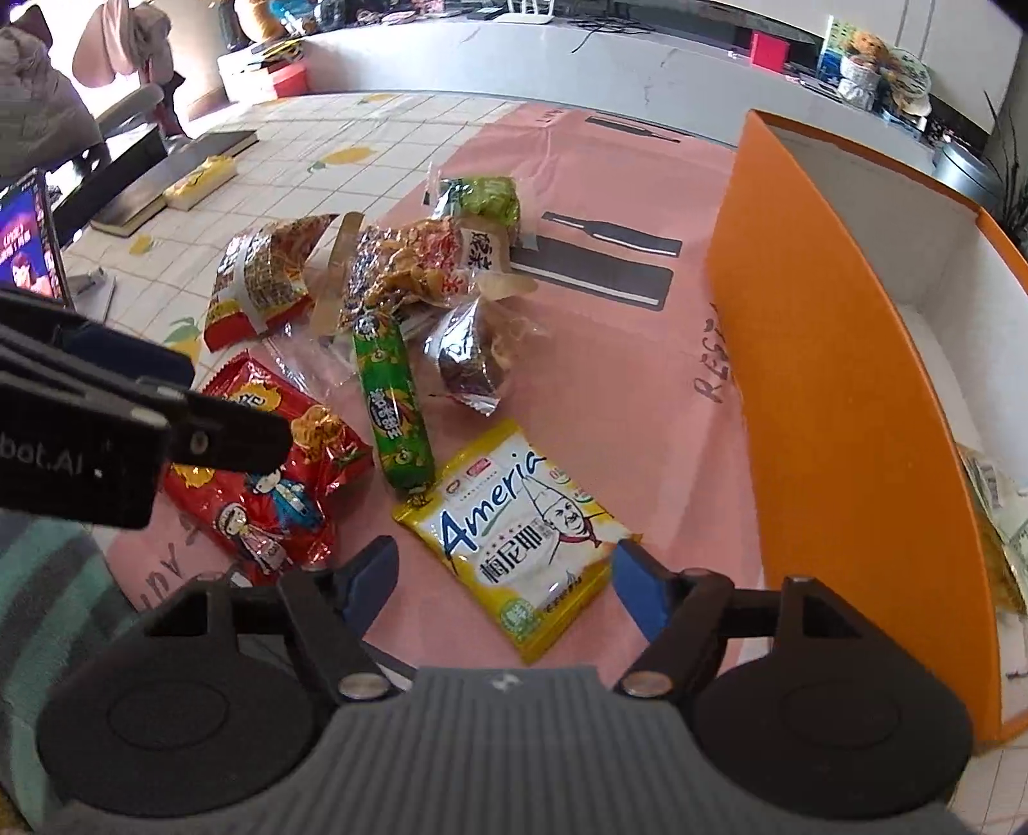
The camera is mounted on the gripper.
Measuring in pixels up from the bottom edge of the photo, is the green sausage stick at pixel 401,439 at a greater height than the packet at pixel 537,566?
Yes.
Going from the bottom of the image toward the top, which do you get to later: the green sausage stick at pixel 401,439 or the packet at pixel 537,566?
The green sausage stick.
